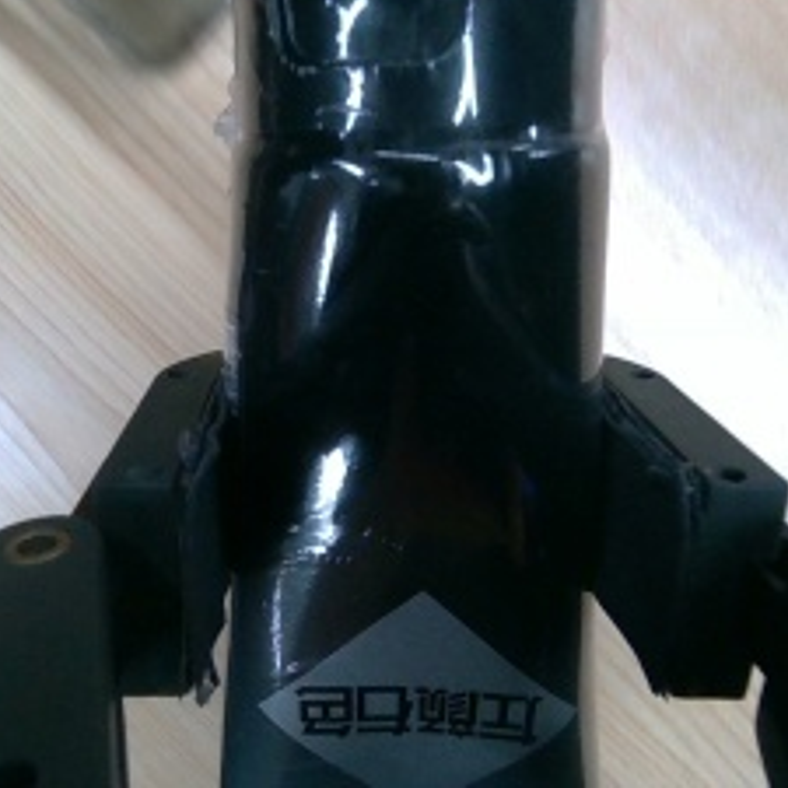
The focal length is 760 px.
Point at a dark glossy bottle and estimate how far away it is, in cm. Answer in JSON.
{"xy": [415, 351], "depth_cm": 6.7}
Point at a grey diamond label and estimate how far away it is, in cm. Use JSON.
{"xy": [415, 709], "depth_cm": 7.5}
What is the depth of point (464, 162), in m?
0.064
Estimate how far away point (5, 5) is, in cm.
19.0
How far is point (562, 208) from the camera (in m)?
0.067
